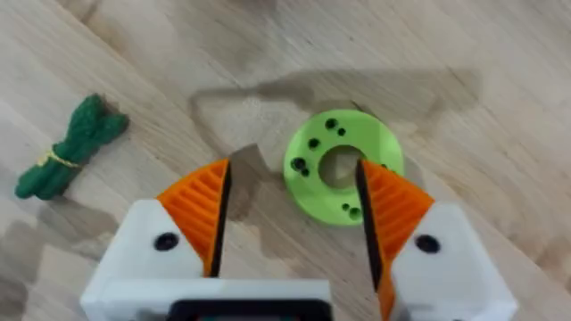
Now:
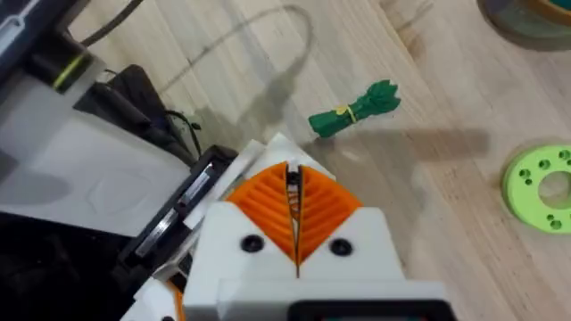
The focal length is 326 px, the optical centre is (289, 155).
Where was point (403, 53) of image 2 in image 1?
[105, 51]
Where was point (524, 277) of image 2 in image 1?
[355, 280]
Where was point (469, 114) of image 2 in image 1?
[218, 105]
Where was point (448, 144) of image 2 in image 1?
[208, 151]
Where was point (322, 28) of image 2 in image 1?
out of view
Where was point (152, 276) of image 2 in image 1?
out of view
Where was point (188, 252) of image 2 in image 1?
out of view
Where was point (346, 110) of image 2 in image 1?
[49, 157]
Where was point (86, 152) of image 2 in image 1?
out of view
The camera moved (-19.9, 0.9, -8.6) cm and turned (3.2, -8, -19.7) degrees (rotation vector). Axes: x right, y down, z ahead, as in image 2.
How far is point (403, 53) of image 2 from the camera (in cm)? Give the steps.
Same point in image 1: (105, 51)
Lens distortion: small
With the camera's turn undone = (105, 51) rotated by (-3.2, 8, 19.7) degrees = (201, 32)
Shift in x = 201 - 403 = -202 px
Pixels from centre = 201 - 289 = -88 px
Depth = (focal length · move right - pixels from centre · move ahead) / shift = (326 · (-19.9) - (-88) · (-8.6)) / (-202) = (-6487.4 - 756.8) / (-202) = -7244.2 / (-202) = 35.9 cm
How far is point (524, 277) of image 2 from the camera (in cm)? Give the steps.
Same point in image 1: (355, 280)
Lens distortion: small
With the camera's turn undone = (355, 280) rotated by (-3.2, 8, 19.7) degrees = (353, 329)
Shift in x = 353 - 524 = -171 px
Pixels from centre = 353 - 289 = 64 px
Depth = (focal length · move right - pixels from centre · move ahead) / shift = (326 · (-19.9) - 64 · (-8.6)) / (-171) = (-6487.4 - (-550.4)) / (-171) = -5937 / (-171) = 34.7 cm
